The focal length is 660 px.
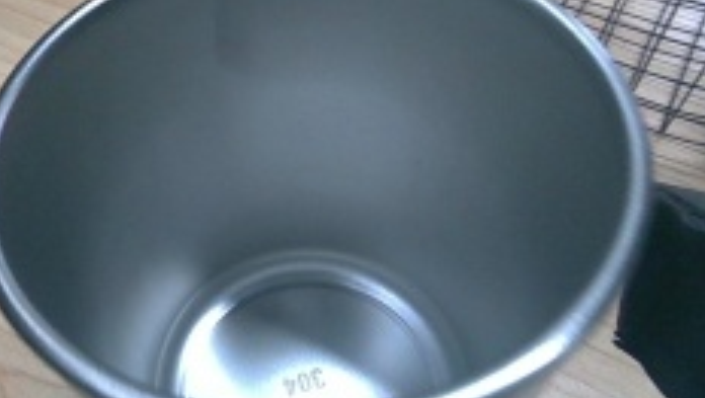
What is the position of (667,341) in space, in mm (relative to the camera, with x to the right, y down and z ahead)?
(37, 17, 88)

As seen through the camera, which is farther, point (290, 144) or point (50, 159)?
point (290, 144)

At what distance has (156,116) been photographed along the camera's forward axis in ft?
0.356

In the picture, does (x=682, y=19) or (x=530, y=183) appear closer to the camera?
(x=530, y=183)

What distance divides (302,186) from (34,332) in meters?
0.081

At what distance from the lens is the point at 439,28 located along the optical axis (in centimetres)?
10.1

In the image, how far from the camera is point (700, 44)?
0.249m

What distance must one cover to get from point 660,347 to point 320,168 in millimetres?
67

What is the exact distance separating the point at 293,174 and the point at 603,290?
79mm

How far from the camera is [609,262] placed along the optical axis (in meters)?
0.066

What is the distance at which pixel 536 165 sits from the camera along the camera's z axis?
0.321 feet

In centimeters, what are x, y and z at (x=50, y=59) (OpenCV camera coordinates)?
(-4.2, -1.9, 8.5)

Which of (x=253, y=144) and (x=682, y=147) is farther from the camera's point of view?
(x=682, y=147)

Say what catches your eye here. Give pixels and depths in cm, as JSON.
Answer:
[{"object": "steel cup", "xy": [308, 211], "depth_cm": 14.1}]

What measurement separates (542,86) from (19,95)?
0.227 feet

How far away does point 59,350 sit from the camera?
5.8 centimetres

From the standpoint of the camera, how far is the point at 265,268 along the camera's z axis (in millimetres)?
149

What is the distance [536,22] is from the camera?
89 mm
